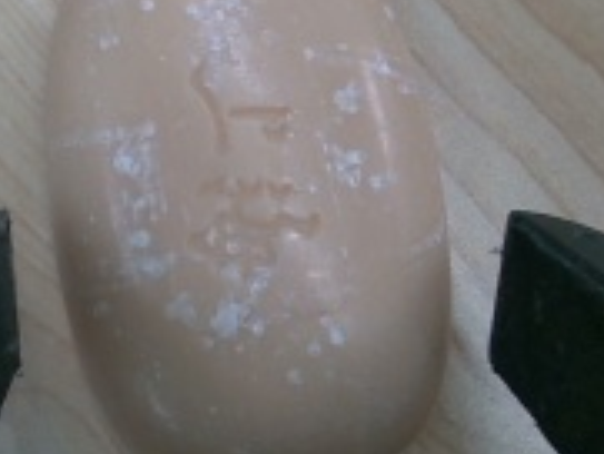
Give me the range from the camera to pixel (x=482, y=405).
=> ~12.3 cm.
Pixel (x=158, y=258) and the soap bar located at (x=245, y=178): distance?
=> ~1.6 cm.
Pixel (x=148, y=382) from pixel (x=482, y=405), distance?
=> ~5.7 cm.
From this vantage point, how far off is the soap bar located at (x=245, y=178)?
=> ~9.7 cm.
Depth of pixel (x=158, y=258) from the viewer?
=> ~9.6 cm.
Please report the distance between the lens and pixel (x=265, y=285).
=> ~9.6 cm.
